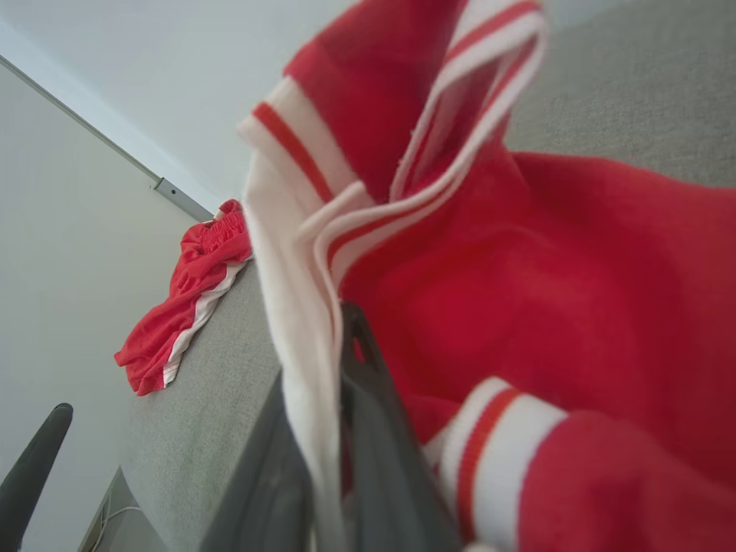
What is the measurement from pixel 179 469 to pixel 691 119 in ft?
1.295

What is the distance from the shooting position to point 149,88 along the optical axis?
31.51 inches

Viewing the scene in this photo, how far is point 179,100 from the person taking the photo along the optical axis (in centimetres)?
79.4

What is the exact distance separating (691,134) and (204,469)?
0.348m

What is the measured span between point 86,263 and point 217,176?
393 mm

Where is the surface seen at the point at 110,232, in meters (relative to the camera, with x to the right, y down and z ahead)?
(-0.661, -0.113, 0.929)

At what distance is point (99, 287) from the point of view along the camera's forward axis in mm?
904

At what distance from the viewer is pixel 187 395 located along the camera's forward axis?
332 mm

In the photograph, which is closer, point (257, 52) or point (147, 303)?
point (257, 52)

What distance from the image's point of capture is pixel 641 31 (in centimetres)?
22.5

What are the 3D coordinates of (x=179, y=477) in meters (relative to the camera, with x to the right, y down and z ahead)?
(-0.155, 0.166, 0.288)

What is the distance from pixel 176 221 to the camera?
1.046m

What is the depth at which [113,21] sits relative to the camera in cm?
67.8

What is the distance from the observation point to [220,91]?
72.4 cm

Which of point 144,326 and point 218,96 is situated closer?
point 144,326

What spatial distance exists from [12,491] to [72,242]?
911mm

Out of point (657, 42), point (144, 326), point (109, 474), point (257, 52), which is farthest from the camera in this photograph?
point (109, 474)
